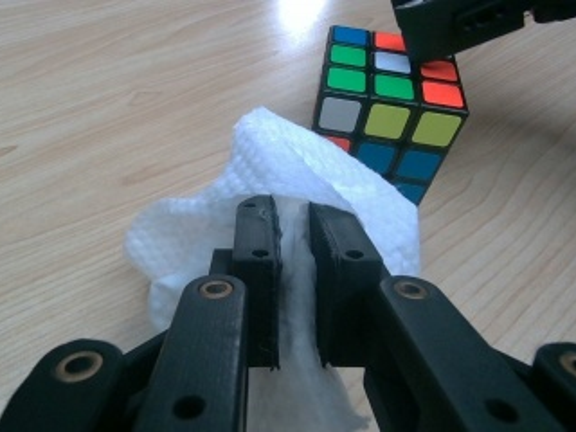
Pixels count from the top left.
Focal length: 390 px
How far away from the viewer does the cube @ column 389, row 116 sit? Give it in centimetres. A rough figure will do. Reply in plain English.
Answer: From the lens, the cube @ column 389, row 116 is about 15 cm away.
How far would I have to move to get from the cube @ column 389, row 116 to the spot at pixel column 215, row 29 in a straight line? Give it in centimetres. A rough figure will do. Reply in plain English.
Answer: The vector from the cube @ column 389, row 116 to the spot at pixel column 215, row 29 has a length of 19 cm.
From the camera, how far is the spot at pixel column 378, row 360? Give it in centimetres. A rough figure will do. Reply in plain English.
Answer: Seen from the camera, the spot at pixel column 378, row 360 lies at a depth of 7 cm.
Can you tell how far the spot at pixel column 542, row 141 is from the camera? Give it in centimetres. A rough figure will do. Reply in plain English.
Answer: Seen from the camera, the spot at pixel column 542, row 141 lies at a depth of 24 cm.
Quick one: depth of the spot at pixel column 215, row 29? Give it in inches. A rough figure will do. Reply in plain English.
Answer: Along the camera's viewing axis, the spot at pixel column 215, row 29 is 11 in out.
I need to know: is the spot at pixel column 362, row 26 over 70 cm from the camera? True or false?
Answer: false
